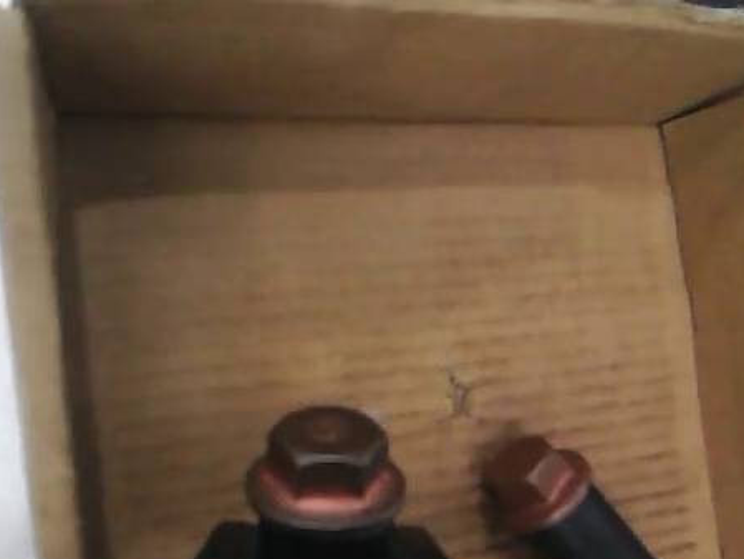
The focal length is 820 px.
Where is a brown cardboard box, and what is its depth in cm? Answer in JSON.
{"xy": [557, 211], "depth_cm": 17.2}
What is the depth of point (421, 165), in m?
0.161
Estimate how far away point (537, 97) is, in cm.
15.7
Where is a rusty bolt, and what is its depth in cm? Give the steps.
Pixel: (325, 473)
Opposite edges: (252, 468), (396, 468)
Span in the image = 396 - 252 = 144 px
Actual span ≈ 1.9 cm
Depth = focal length × actual span / span in the image = 820 × 1.9 / 144 = 10.8 cm
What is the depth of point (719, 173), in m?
0.169
